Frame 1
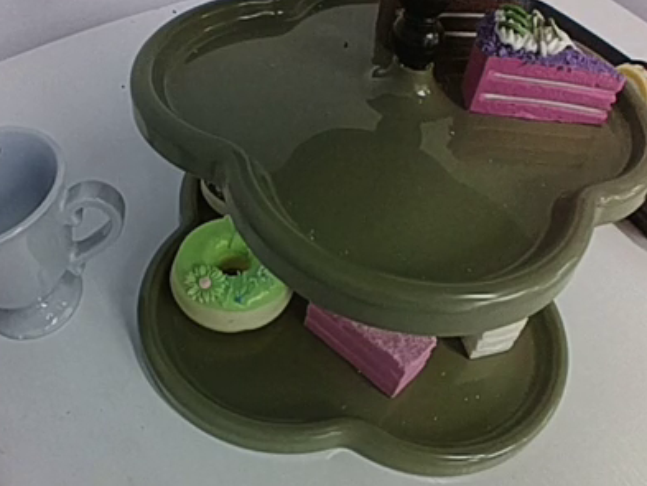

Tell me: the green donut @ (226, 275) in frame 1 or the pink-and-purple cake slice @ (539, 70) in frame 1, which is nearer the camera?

pink-and-purple cake slice

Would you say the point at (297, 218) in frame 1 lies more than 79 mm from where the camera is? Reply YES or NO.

YES

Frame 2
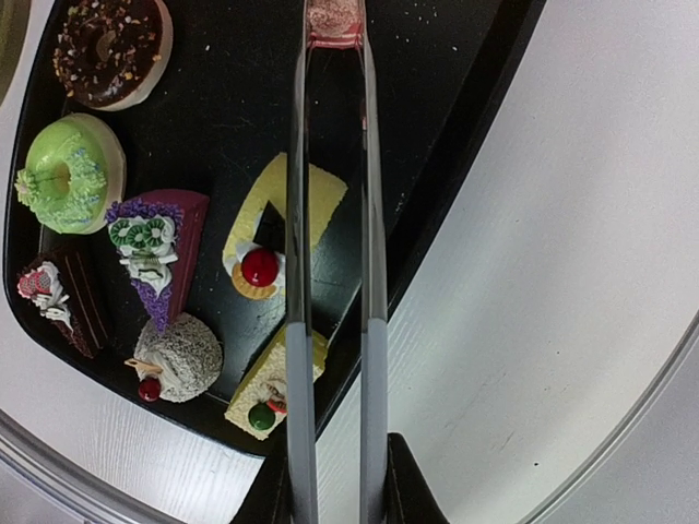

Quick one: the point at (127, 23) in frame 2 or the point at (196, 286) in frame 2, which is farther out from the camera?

point at (196, 286) in frame 2

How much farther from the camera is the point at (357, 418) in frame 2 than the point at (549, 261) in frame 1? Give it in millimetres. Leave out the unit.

52

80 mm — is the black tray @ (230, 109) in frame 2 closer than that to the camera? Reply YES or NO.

NO

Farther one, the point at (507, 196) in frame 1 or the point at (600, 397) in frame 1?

point at (600, 397) in frame 1

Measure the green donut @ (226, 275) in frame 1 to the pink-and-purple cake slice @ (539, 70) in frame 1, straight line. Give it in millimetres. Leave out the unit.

187

